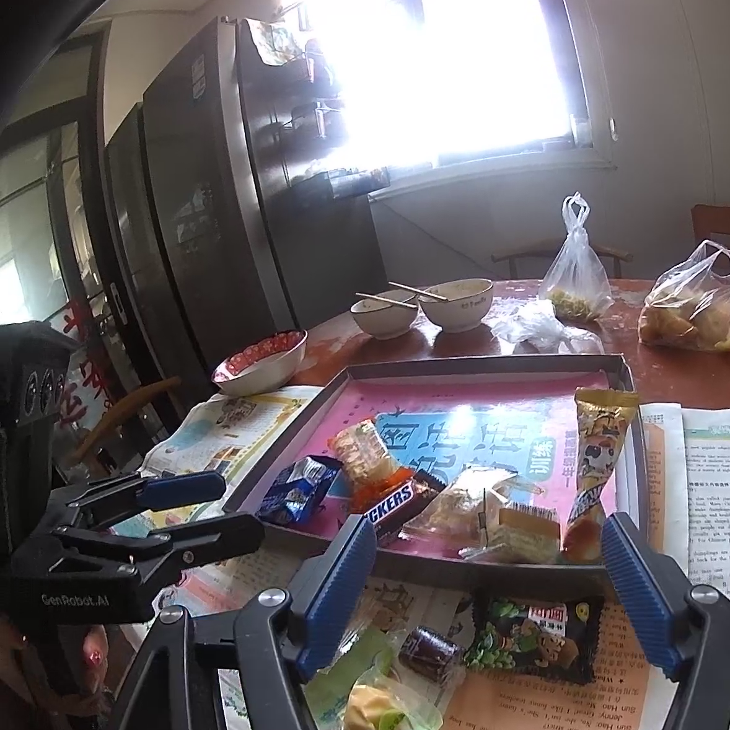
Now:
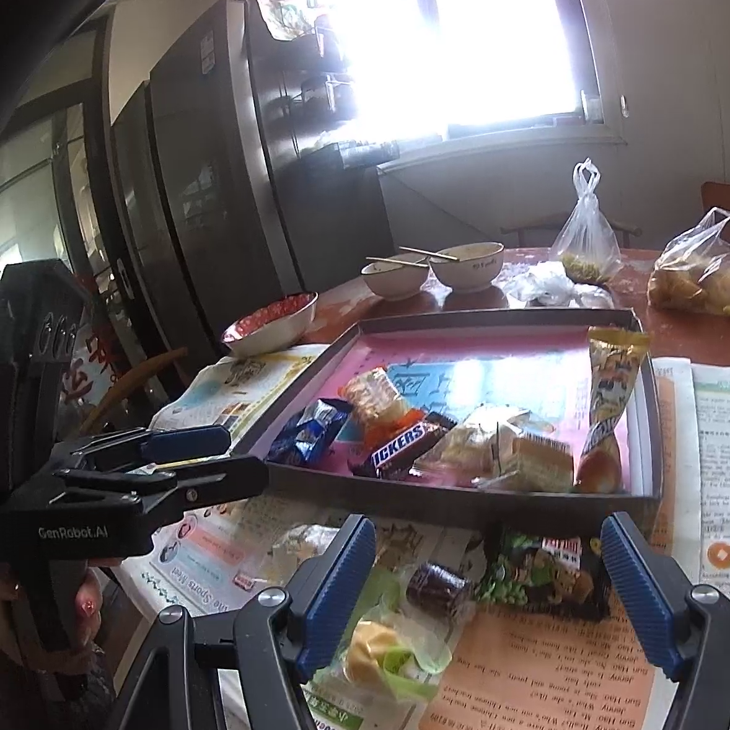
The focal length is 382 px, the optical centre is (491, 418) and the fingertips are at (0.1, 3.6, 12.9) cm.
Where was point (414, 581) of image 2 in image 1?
[405, 647]
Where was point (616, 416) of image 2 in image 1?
[603, 484]
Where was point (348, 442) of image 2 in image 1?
[338, 497]
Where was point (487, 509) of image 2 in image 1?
[475, 574]
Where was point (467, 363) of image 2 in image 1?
[456, 413]
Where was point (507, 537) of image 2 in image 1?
[494, 605]
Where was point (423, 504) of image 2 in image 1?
[413, 568]
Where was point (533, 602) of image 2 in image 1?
[520, 665]
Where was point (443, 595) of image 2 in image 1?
[433, 662]
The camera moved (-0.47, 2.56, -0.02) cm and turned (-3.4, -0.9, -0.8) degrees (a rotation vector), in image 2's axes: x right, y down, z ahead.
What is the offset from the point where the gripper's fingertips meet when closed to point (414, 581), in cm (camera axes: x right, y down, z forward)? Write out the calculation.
In image 1: (405, 647)
Lens distortion: too large to triangulate
Estimated depth ≈ 17.1 cm
Right of the camera ≈ -3.7 cm
Down from the camera ≈ 7.9 cm
From the fingertips = (right, down, depth) - fingertips = (-3.7, 7.9, 17.1) - (0.1, 3.6, 12.9) = (-3.8, 4.3, 4.2) cm
Would closing now pinch that exact spot? no
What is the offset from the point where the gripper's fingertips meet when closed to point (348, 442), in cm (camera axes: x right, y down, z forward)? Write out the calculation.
In image 1: (338, 497)
Lens distortion: too large to triangulate
Estimated depth ≈ 28.5 cm
Right of the camera ≈ -11.2 cm
Down from the camera ≈ 1.8 cm
From the fingertips = (right, down, depth) - fingertips = (-11.2, 1.8, 28.5) - (0.1, 3.6, 12.9) = (-11.3, -1.8, 15.6) cm
Would closing now pinch that exact spot? no
